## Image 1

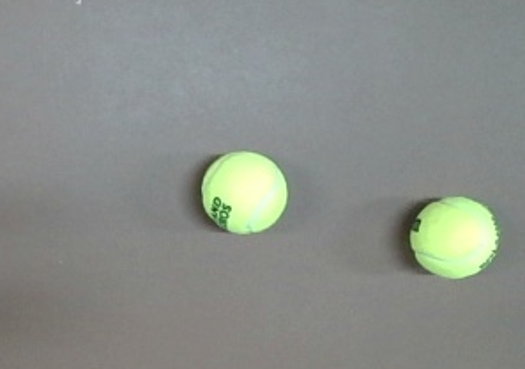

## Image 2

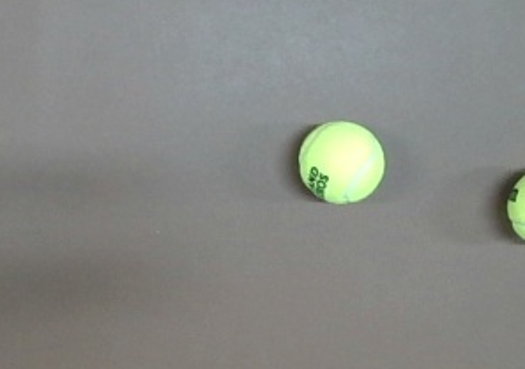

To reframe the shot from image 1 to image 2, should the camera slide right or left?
left
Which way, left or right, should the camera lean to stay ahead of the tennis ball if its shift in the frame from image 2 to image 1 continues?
left
